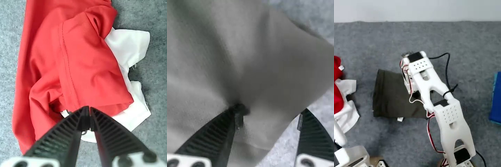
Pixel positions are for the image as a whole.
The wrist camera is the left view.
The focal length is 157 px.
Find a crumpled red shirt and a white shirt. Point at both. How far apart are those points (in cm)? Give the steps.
Crumpled red shirt: pixel (70, 59), depth ≈ 18.7 cm
White shirt: pixel (129, 45), depth ≈ 21.5 cm
Gap across the image ≈ 7.9 cm
Depth gap = 21.5 - 18.7 = 2.8 cm
Total distance = sqrt(gap across the image^2 + depth gap^2) = sqrt(7.9^2 + 2.8^2) = 8.4 cm
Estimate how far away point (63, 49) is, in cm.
18.4
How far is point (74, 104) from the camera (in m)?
0.20
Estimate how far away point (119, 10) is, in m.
0.24
